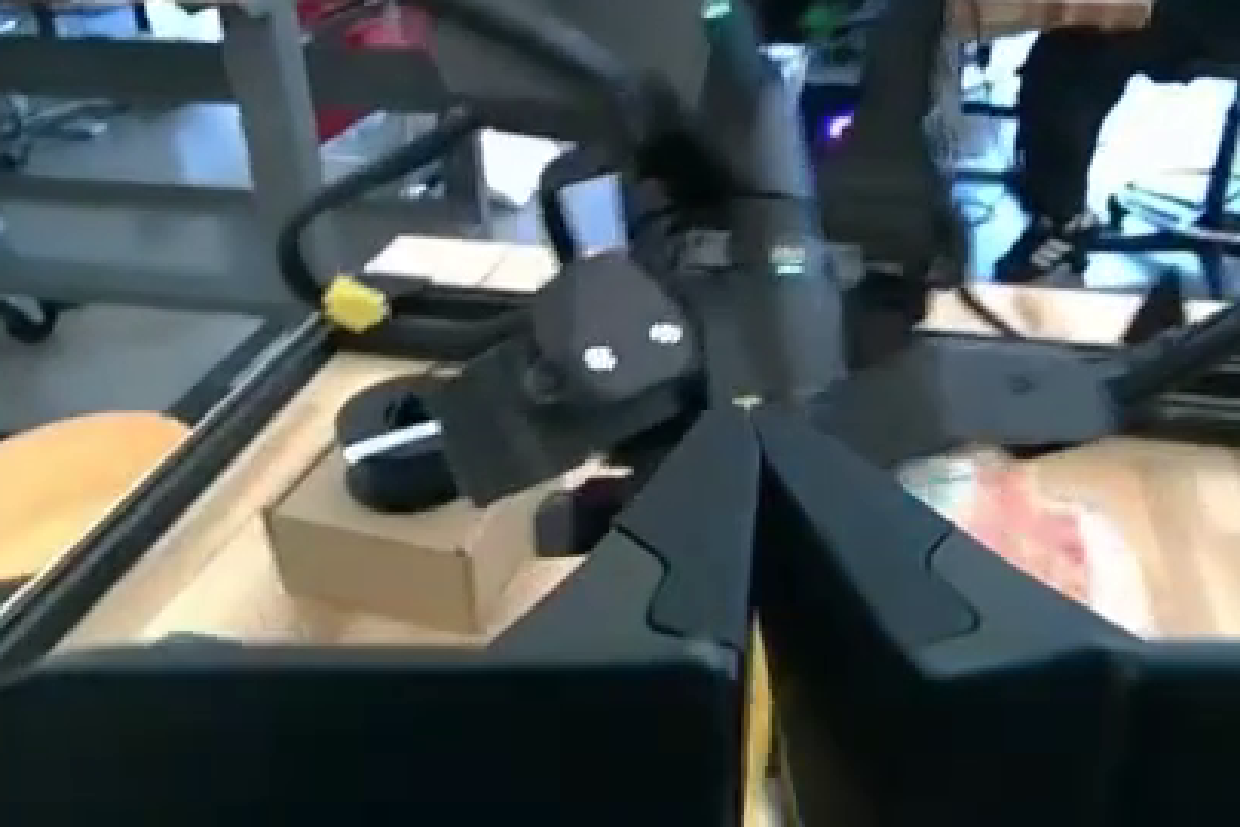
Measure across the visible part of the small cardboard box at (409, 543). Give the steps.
Actual span ≈ 12.3 cm
Edge pixels: (266, 519), (526, 564)
Span in the image = √((526 − 266)² + (564 − 519)²) = 264 px
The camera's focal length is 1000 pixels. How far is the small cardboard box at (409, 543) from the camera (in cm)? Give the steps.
Distance = focal length × actual span / span in the image = 1000 × 12.3 / 264 = 46.6 cm
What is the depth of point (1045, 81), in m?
2.174
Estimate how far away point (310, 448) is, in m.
0.583
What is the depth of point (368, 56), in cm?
189.3
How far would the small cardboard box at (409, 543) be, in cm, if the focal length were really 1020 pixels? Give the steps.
Distance = focal length × actual span / span in the image = 1020 × 12.3 / 264 = 47.5 cm
